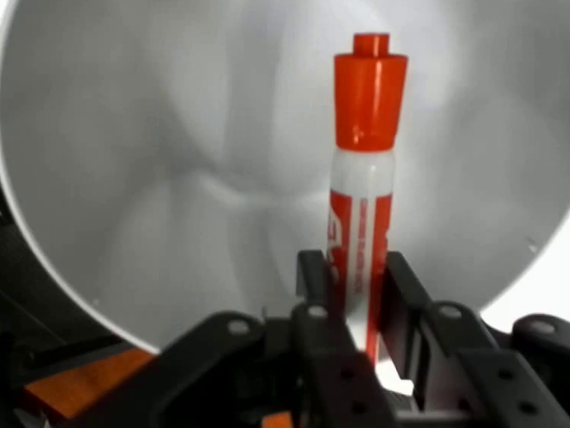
Say the depth of the spot at pixel (105, 67). Answer in a sentence.
Answer:
Its depth is about 17 cm.
Is it the case that the pen at (368, 104) is closer to the camera than the spot at pixel (390, 341)?
Answer:
yes
Judging from the image, how far is the pen at (368, 104) from the spot at pixel (390, 341)? Tell me briefly.
Answer:
Around 7 cm, point to point.
Does the spot at pixel (429, 418) or the spot at pixel (562, 204) sit farther from the camera? Answer in a sentence.
Answer:
The spot at pixel (562, 204) is the more distant one.
Depth reading at the spot at pixel (190, 215)? Tell me briefly.
Answer:
21 cm or so.
